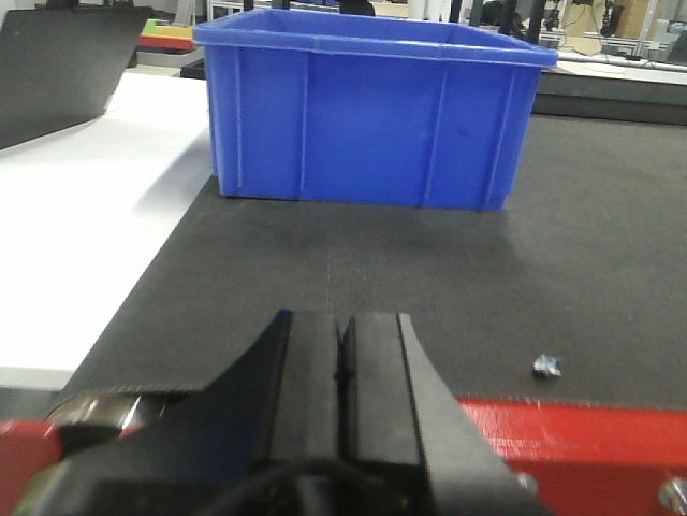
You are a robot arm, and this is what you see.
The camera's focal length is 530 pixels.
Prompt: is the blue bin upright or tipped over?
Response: it's standing upright.

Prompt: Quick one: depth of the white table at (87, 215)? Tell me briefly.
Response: 566 mm, roughly.

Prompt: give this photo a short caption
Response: plastic tub on a dark work surface

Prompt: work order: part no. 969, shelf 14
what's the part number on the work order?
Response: part no. 969

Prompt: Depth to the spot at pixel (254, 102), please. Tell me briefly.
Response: Somewhere near 539 mm.

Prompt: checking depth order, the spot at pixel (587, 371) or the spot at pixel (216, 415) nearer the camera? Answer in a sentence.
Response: It looks like the spot at pixel (216, 415) is nearer.

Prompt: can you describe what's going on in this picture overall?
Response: a gripper at the bottom of the view points out over a dark grey surface with a blue bin standing on it. there's a bright white surface on the left, a red strip along the near edge, and a small shiny scrap lying on the right. the background looks like a cluttered workshop or lab.

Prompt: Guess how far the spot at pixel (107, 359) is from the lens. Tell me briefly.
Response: Roughly 332 mm.

